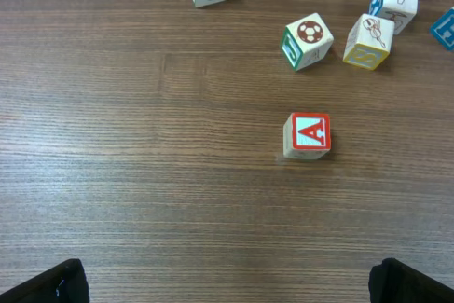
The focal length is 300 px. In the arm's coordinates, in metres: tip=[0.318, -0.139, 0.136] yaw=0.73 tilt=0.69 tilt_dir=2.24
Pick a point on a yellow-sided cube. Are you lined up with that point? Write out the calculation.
Yellow-sided cube: at (368, 42)
Going straight down, the gripper lands at: (223, 254)
Error right in the image ≈ 0.116 m
Error up in the image ≈ 0.170 m
Image right, in the arm's axes = (cos(yaw), sin(yaw)) = (cos(0.73), sin(0.73)) = (0.745, 0.667)
Image up, in the arm's axes = (-sin(yaw), cos(yaw)) = (-0.667, 0.745)
Move = error right · image right + error up · image up = 0.116 · (0.745, 0.667) + 0.170 · (-0.667, 0.745) = (-0.027, 0.204) m
Target = tip + move = (0.318, -0.139) + (-0.027, 0.204) = (0.291, 0.065) m
Length of the move = √((-0.027)² + 0.204²) = 0.206 m
Lined up (within 0.02 m)? 0.206 ≥ 0.02, so no
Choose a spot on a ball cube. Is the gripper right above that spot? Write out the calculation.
Ball cube: at (308, 42)
Going straight down, the gripper lands at: (223, 254)
Error right in the image ≈ 0.065 m
Error up in the image ≈ 0.167 m
Image right, in the arm's axes = (cos(yaw), sin(yaw)) = (cos(0.73), sin(0.73)) = (0.745, 0.667)
Image up, in the arm's axes = (-sin(yaw), cos(yaw)) = (-0.667, 0.745)
Move = error right · image right + error up · image up = 0.065 · (0.745, 0.667) + 0.167 · (-0.667, 0.745) = (-0.063, 0.168) m
Target = tip + move = (0.318, -0.139) + (-0.063, 0.168) = (0.255, 0.029) m
Length of the move = √((-0.063)² + 0.168²) = 0.179 m
Lined up (within 0.02 m)? 0.179 ≥ 0.02, so no
